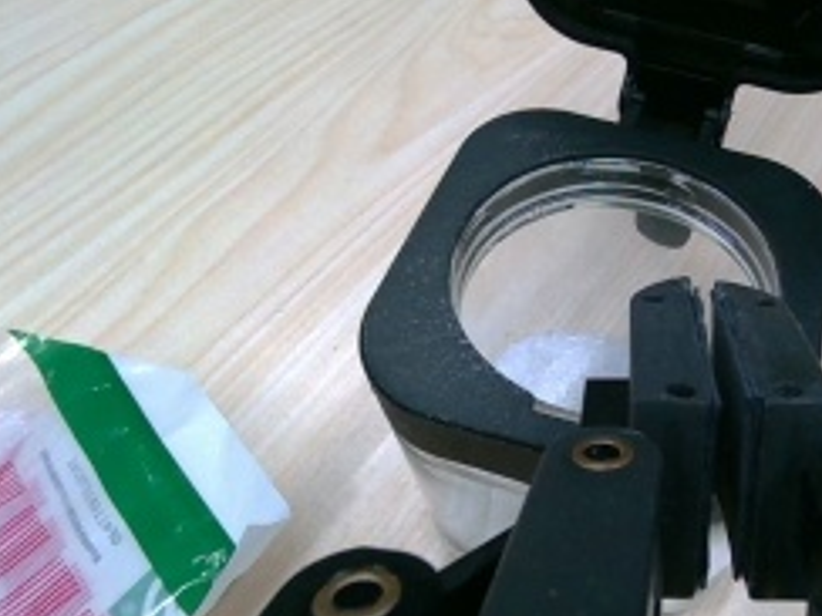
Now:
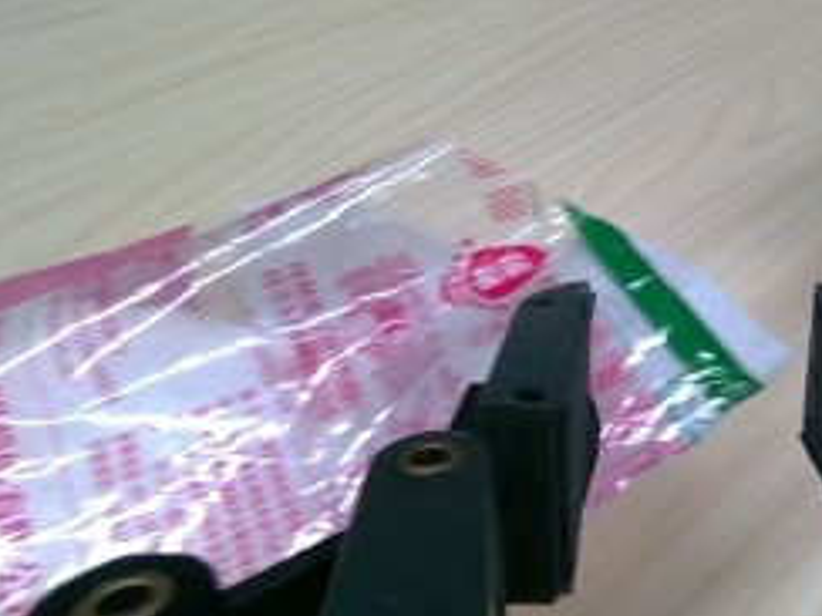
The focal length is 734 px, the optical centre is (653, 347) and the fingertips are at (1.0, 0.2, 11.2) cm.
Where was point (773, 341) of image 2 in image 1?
[273, 493]
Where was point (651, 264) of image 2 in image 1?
[138, 400]
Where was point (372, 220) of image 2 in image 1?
out of view
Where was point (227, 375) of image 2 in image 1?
out of view
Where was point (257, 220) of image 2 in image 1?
out of view
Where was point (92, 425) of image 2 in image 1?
out of view
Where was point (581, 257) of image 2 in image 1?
[38, 412]
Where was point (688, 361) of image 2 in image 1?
[162, 546]
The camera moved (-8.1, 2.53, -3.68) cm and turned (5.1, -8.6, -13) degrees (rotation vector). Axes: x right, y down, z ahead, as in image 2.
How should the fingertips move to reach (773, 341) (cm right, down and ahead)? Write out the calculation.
Same point in image 1: (273, 493)
Lens distortion: small
Corrected for the turn = (273, 493) rotated by (-5.1, 8.6, 13) degrees = (370, 476)
Parallax in x = 370 - 773 = -403 px
Pixels from centre = 370 - 653 = -283 px
Depth = (focal length × move right - pixels from centre × move ahead) / parallax = (734 × (-8.1) - (-283) × (-3.68)) / (-403) = (-5945.4 - 1041.44) / (-403) = -6986.84 / (-403) = 17.3 cm
Right of the camera = (x - centre x) × depth / focal length = (773 - 653) × 17.3 / 734 = 2.8 cm
Down from the camera = (y - centre y) × depth / focal length = (341 - 347) × 17.3 / 734 = -0.1 cm
Offset = (right, down, depth) - fingertips = (2.8, -0.1, 17.3) - (1.0, 0.2, 11.2) = (1.8, -0.3, 6.1) cm
Between the fingers? no
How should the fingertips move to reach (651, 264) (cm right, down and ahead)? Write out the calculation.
Same point in image 1: (138, 400)
Lens distortion: small
Corrected for the turn = (138, 400) rotated by (-5.1, 8.6, 13) degrees = (280, 362)
Parallax in x = 280 - 651 = -371 px
Pixels from centre = 280 - 653 = -373 px
Depth = (focal length × move right - pixels from centre × move ahead) / parallax = (734 × (-8.1) - (-373) × (-3.68)) / (-371) = (-5945.4 - 1372.64) / (-371) = -7318.04 / (-371) = 19.7 cm
Right of the camera = (x - centre x) × depth / focal length = (651 - 653) × 19.7 / 734 = -0.1 cm
Down from the camera = (y - centre y) × depth / focal length = (264 - 347) × 19.7 / 734 = -2.2 cm
Offset = (right, down, depth) - fingertips = (-0.1, -2.2, 19.7) - (1.0, 0.2, 11.2) = (-1.1, -2.4, 8.5) cm
Between the fingers? no
